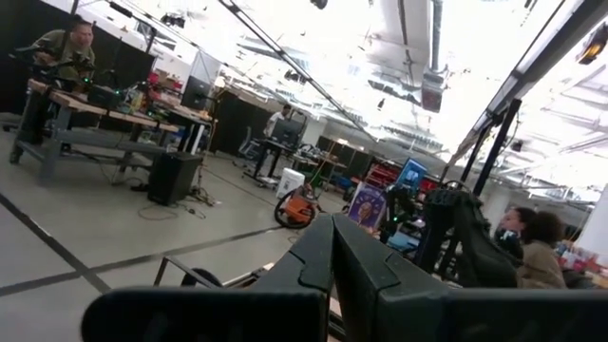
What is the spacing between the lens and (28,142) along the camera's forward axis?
3533 mm

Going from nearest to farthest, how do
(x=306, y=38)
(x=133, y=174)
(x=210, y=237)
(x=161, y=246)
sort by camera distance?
(x=161, y=246) → (x=210, y=237) → (x=133, y=174) → (x=306, y=38)

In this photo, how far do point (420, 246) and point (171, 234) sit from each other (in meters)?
3.059

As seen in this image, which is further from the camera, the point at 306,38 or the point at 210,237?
the point at 306,38

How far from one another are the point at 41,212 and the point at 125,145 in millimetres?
1316

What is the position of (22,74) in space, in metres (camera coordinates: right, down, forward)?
(-3.682, -1.288, 3.958)

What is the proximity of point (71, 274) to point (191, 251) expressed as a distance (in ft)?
3.515

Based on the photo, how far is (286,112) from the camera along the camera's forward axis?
20.240 feet

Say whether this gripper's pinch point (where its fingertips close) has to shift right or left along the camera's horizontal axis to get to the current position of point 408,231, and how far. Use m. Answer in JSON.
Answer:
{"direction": "right", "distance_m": 0.707}

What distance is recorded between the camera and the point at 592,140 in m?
4.555

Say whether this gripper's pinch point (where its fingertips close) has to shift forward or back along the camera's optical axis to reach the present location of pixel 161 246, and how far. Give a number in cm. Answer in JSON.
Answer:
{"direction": "forward", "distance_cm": 279.3}

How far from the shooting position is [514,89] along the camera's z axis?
2.492m

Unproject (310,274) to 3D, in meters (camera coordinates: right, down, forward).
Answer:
(0.001, 0.021, 0.063)

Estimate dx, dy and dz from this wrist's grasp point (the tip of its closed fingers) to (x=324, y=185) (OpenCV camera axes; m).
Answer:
(0.351, 0.214, 5.889)

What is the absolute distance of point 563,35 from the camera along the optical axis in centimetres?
181.7

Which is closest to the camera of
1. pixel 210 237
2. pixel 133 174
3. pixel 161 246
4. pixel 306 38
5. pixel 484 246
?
pixel 484 246

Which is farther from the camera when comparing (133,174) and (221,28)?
(221,28)

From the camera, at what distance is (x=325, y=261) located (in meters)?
0.069

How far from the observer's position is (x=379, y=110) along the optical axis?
5.781m

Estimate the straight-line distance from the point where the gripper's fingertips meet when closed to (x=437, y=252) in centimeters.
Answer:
68.3

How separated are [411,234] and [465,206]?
1621 mm

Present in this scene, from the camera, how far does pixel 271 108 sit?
6.388m

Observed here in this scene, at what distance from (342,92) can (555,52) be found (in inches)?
166.12

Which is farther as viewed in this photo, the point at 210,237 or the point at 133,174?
the point at 133,174

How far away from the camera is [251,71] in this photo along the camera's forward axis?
6112 millimetres

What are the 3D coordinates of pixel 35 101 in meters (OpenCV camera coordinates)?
(-3.063, -0.822, 3.450)

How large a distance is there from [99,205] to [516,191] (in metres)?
6.012
